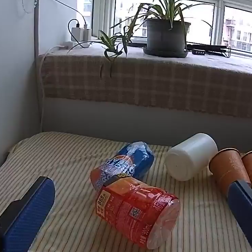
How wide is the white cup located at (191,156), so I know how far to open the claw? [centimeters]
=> 6.6 cm
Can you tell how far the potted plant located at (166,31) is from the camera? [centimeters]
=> 59.0 cm
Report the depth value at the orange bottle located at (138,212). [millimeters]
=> 233 mm
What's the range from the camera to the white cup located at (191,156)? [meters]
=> 0.367 m
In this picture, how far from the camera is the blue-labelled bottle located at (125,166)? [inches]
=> 13.5 in
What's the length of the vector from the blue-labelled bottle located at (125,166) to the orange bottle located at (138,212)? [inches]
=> 4.6 in
